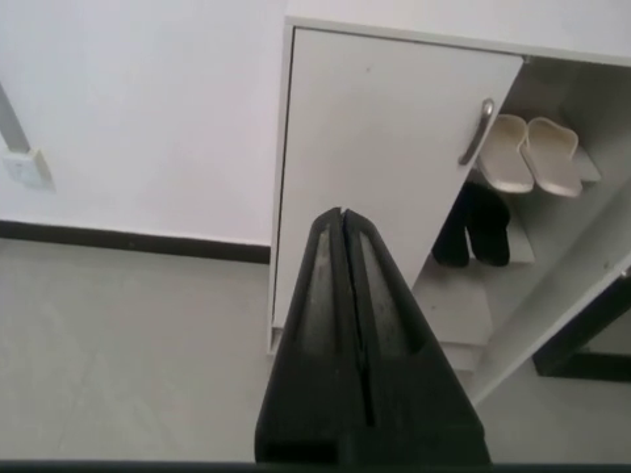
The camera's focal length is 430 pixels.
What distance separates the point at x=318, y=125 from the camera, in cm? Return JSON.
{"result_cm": 42.7}

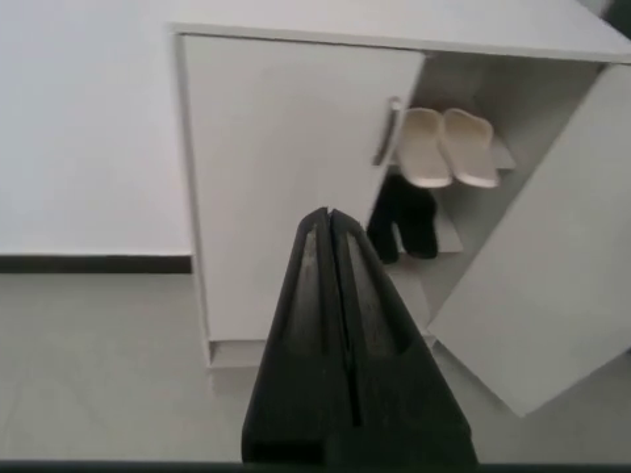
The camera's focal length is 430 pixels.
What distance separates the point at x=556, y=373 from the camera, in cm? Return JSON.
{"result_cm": 61.6}

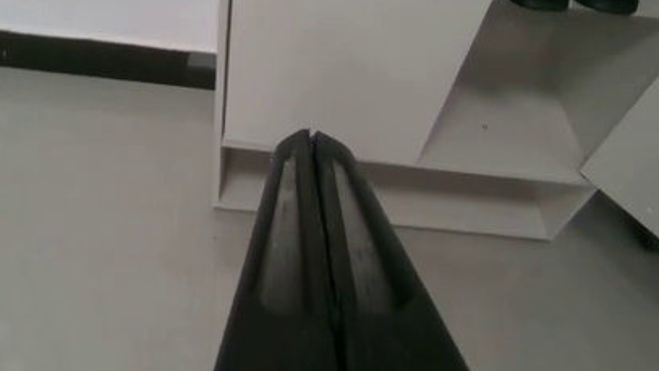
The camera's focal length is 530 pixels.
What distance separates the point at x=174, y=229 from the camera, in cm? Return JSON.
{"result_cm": 60.7}

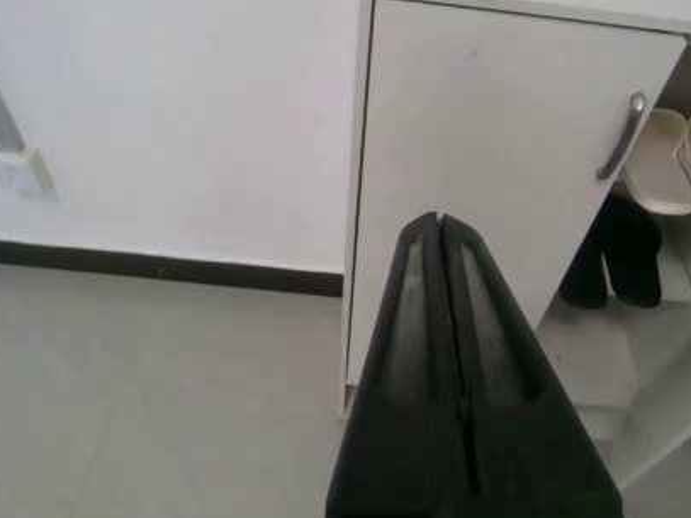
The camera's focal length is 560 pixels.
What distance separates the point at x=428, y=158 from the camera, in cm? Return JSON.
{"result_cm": 43.3}

